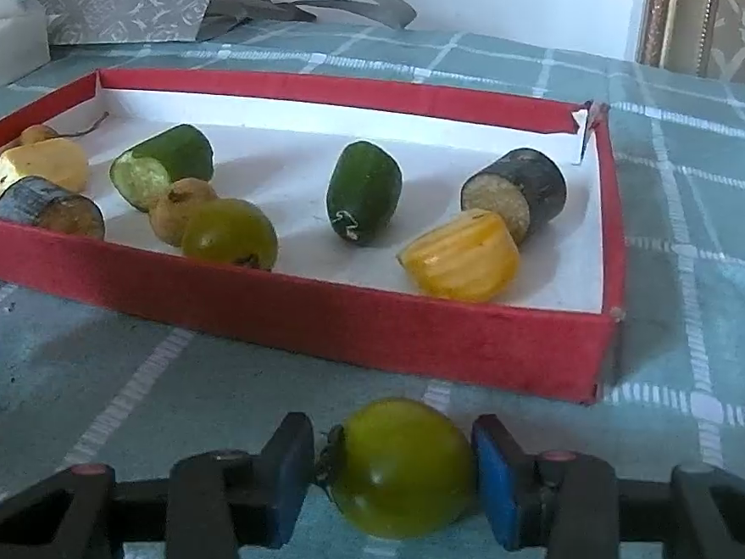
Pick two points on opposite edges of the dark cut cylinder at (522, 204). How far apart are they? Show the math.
Real span ≈ 3.2 cm
Endpoints: (491, 164), (540, 227)
Span in the image = √((540 − 491)² + (227 − 164)²) = 80 px
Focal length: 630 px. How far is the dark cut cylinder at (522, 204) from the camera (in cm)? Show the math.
Distance = focal length × real span ÷ span in the image = 630 × 3.2 ÷ 80 = 25.2 cm
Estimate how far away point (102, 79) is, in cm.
37.5
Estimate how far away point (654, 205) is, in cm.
31.0
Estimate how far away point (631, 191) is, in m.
0.325
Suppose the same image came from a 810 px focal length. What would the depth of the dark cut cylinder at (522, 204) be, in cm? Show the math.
Distance = focal length × real span ÷ span in the image = 810 × 3.2 ÷ 80 = 32.4 cm
